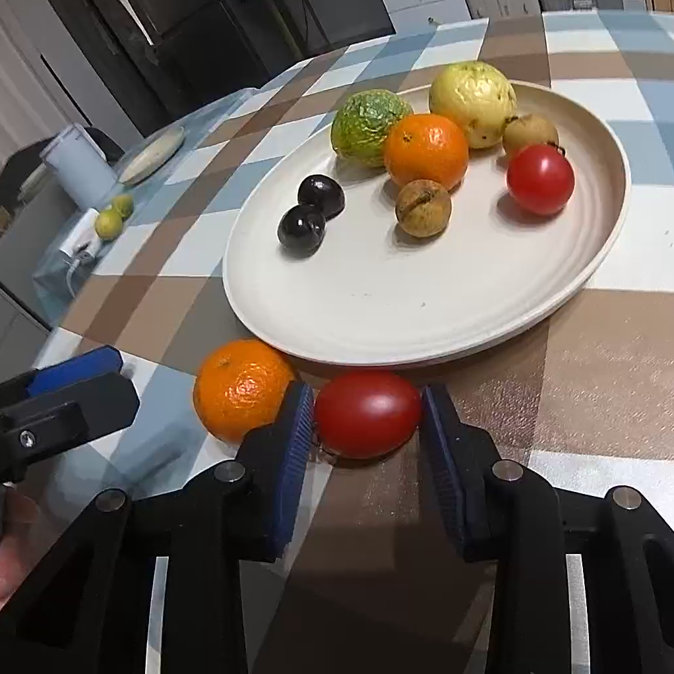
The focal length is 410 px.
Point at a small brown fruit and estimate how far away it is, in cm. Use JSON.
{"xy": [421, 208], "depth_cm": 16.5}
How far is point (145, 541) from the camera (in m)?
0.064
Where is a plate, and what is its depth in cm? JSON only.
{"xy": [378, 297], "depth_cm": 17.2}
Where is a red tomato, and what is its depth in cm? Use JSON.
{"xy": [367, 413], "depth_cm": 11.7}
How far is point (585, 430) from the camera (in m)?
0.111
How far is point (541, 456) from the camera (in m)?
0.113
